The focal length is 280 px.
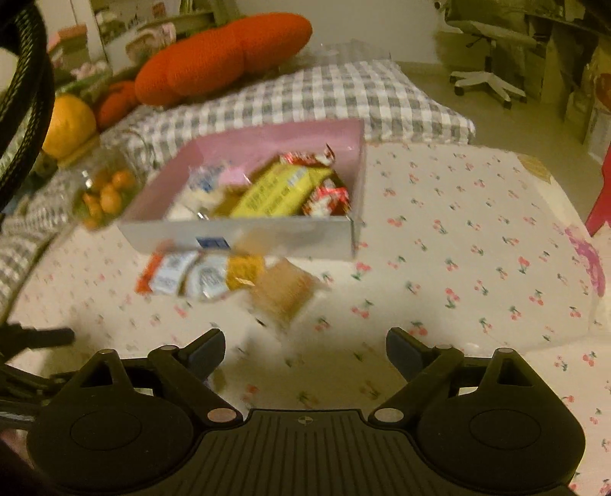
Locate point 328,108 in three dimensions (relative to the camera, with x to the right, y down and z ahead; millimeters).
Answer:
(30, -216, 354)

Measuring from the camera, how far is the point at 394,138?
0.357 metres

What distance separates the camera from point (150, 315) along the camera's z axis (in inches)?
9.18

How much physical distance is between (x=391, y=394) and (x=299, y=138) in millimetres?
322

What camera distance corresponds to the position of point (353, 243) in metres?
0.217

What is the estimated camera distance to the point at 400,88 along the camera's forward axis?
1.139 feet

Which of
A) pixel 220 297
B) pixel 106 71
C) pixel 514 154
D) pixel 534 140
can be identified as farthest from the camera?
pixel 534 140

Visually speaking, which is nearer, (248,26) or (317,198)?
(317,198)

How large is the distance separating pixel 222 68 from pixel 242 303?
36.4cm

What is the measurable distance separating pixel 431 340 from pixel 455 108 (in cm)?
151.5

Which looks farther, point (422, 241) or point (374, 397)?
point (422, 241)

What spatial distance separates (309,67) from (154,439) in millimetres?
583

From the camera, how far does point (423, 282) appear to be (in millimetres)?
208

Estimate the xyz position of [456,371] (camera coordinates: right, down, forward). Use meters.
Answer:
(0.047, 0.034, 0.075)

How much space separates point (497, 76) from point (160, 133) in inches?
74.65

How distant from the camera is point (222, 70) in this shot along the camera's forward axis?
0.355m

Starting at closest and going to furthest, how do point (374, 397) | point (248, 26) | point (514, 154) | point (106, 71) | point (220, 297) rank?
1. point (374, 397)
2. point (220, 297)
3. point (514, 154)
4. point (248, 26)
5. point (106, 71)

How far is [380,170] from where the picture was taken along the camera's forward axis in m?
0.311

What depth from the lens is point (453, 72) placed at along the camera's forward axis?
1414mm

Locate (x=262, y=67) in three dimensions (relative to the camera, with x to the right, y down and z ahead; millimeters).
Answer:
(-73, -331, 394)

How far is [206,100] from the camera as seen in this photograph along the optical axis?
0.411 meters

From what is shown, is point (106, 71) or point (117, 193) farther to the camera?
point (106, 71)

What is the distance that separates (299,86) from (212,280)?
32.9cm
